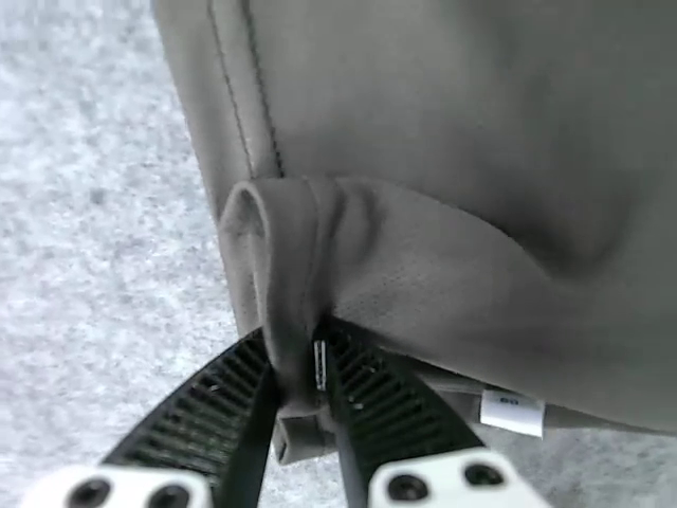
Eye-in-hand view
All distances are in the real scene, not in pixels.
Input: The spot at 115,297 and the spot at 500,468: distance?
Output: The distance is about 10.5cm.
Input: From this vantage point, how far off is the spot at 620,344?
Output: I'd estimate 13.1cm.
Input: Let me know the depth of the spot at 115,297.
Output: It's about 13.3cm away.
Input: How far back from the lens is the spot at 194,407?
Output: The depth is 9.2cm.
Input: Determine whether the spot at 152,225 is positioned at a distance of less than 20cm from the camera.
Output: yes
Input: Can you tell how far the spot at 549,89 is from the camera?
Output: That's 10.5cm.
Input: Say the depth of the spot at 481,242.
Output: Close to 11.9cm.
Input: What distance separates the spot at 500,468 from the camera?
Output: 7.5cm from the camera.
